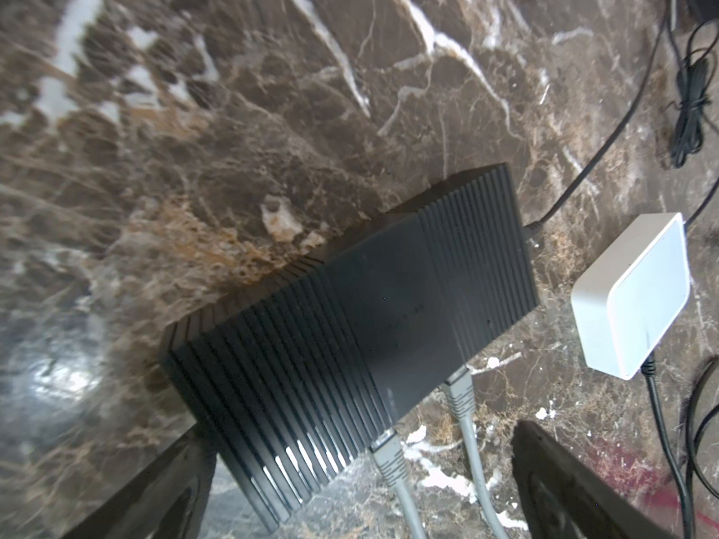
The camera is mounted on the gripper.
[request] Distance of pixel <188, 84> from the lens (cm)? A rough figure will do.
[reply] 10 cm
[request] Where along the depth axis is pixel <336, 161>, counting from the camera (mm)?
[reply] 121 mm
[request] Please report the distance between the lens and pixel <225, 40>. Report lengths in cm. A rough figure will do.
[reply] 10 cm
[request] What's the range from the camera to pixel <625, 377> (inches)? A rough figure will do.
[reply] 8 in
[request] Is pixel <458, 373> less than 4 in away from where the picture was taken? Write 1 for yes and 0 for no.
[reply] 0
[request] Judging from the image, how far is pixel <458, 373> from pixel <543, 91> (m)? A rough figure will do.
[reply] 0.15 m
